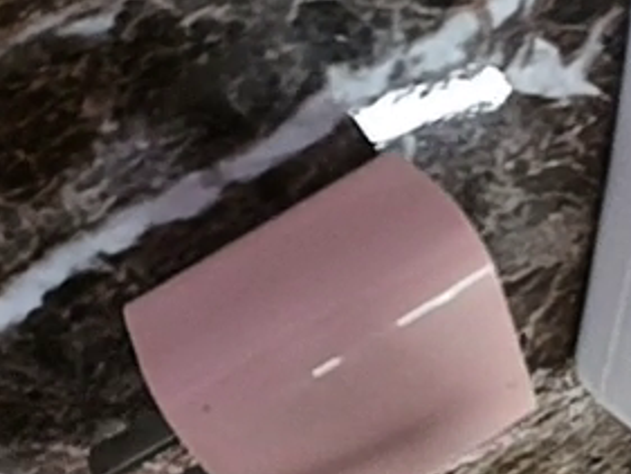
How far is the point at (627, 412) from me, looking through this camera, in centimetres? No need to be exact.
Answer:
13 cm.
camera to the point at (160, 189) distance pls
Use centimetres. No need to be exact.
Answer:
10 cm.
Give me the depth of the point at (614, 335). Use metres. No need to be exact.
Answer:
0.13 m.
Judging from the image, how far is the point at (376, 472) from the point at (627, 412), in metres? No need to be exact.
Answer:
0.06 m.
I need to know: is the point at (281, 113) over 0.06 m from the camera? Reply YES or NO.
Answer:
YES.
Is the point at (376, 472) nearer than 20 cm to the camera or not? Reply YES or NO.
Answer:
YES.
